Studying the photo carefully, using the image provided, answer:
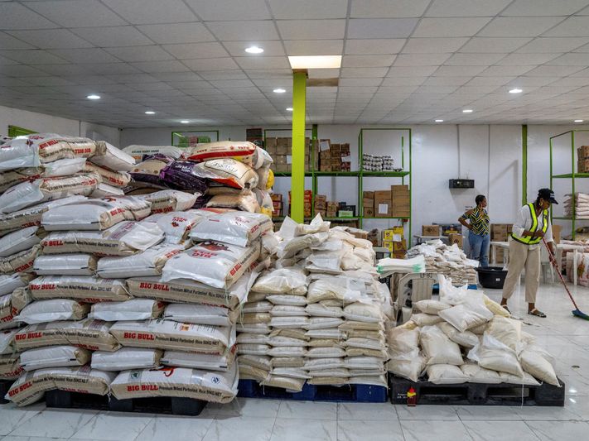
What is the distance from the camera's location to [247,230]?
2853mm

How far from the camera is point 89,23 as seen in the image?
4.27 metres

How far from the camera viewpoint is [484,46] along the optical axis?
15.6 feet

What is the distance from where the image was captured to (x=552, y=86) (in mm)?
6405

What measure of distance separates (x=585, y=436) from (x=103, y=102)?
870cm

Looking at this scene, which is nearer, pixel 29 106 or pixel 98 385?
pixel 98 385

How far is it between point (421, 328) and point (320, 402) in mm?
983

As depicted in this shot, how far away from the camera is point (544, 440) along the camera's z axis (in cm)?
220

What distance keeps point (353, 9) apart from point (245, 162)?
188 centimetres

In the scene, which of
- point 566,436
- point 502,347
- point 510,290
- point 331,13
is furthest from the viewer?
point 510,290

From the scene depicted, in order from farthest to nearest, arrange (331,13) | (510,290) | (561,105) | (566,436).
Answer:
1. (561,105)
2. (510,290)
3. (331,13)
4. (566,436)

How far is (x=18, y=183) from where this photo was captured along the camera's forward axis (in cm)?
286

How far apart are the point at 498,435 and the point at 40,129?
33.7ft

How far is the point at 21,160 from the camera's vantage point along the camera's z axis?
2784 mm

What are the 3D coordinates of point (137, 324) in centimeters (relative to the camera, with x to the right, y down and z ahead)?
(-101, 67, 252)

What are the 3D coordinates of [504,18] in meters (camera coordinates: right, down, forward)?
(2.18, -2.10, 3.99)

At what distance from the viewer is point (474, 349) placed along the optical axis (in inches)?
107

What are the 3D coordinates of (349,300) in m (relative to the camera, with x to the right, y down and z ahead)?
(0.38, 0.56, 2.71)

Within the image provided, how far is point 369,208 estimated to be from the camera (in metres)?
8.05

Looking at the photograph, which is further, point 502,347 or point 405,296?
point 405,296

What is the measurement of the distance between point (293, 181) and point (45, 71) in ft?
13.5

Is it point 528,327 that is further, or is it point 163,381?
point 528,327

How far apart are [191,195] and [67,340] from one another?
153cm
